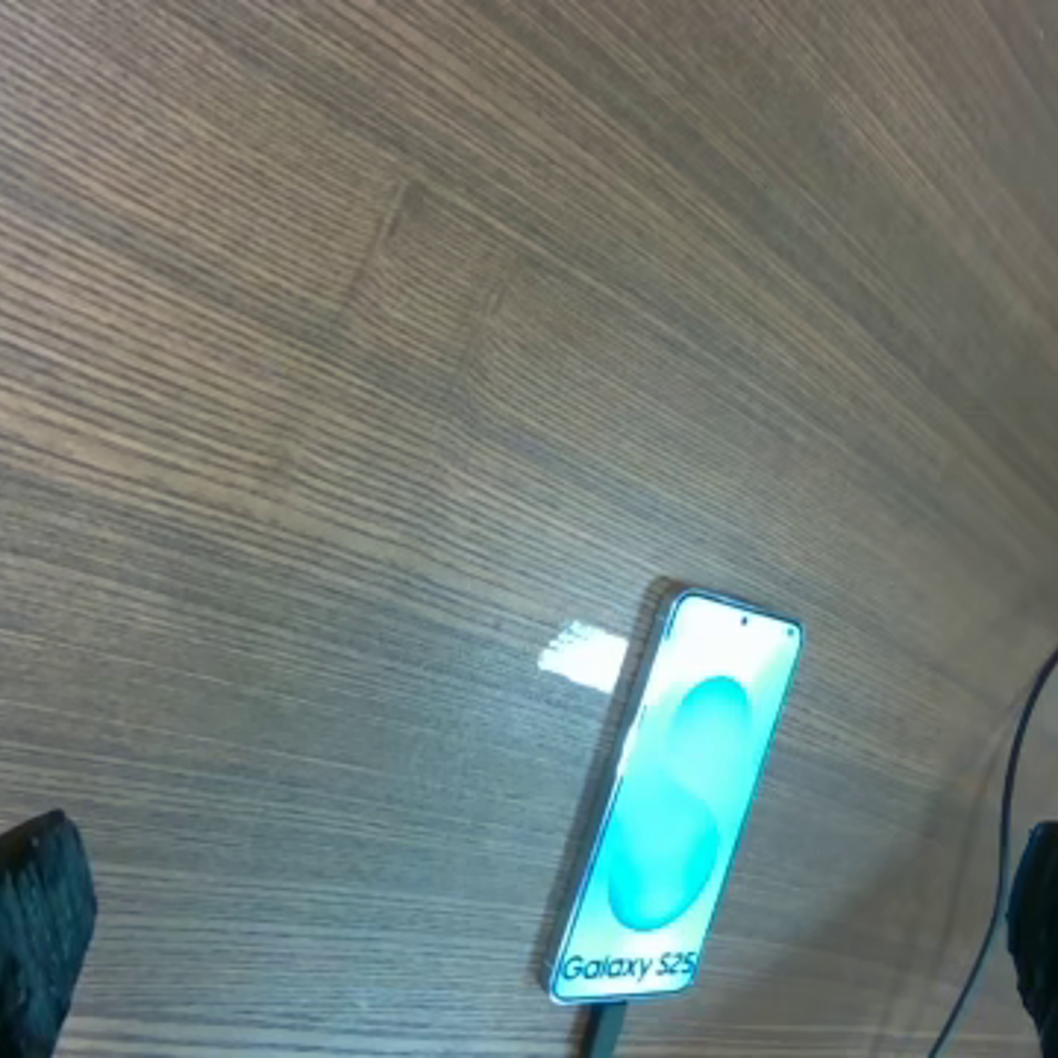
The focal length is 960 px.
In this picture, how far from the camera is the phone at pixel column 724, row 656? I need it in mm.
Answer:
331
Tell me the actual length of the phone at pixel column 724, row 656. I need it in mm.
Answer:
145
